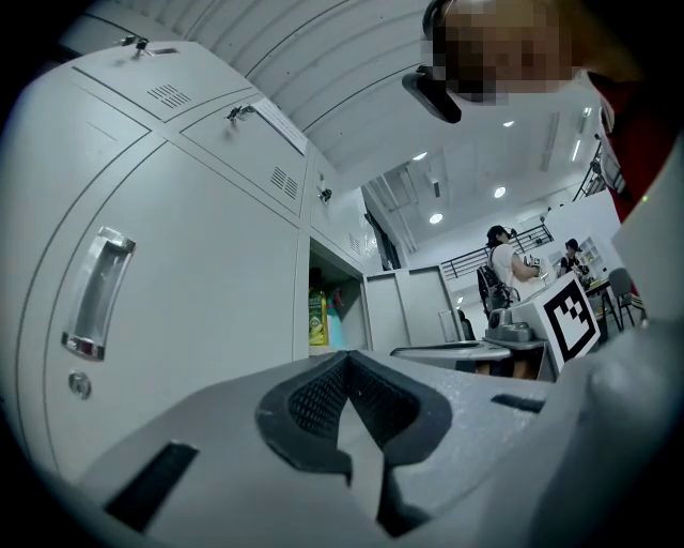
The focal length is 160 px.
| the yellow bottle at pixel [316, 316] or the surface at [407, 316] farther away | The surface at [407, 316]. |
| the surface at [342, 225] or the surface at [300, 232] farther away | The surface at [342, 225]. |
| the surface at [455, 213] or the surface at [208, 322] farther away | The surface at [455, 213]. |
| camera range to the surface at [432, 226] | 492 cm. |
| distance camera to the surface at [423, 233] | 523 cm. |
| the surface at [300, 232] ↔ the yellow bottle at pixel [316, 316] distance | 20 cm. |
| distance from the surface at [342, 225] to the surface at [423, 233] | 564 cm. |
